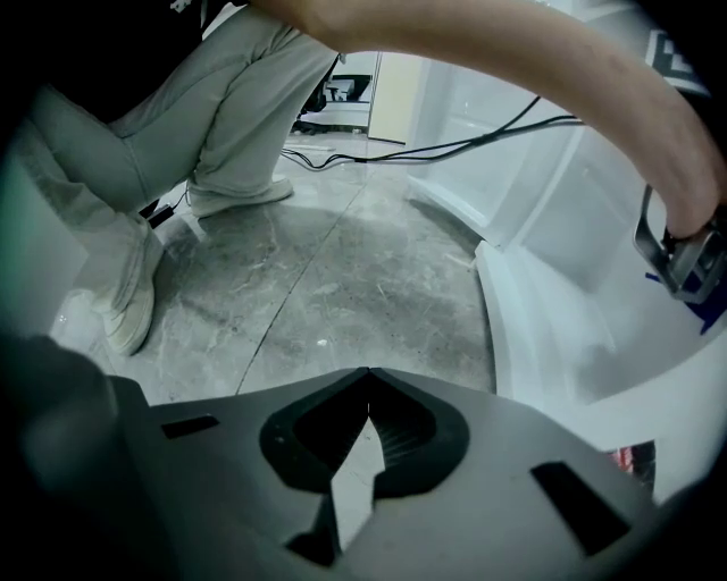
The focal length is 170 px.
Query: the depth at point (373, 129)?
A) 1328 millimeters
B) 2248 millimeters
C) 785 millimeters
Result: A
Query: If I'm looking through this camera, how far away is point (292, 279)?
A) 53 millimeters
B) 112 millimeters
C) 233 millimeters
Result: C
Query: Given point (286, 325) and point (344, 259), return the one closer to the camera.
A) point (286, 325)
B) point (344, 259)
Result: A
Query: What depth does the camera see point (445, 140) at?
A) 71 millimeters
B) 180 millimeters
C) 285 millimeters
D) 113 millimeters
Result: C
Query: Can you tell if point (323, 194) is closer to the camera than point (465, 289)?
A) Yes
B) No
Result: B
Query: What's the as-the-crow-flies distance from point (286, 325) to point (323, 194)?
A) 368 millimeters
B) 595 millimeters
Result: A
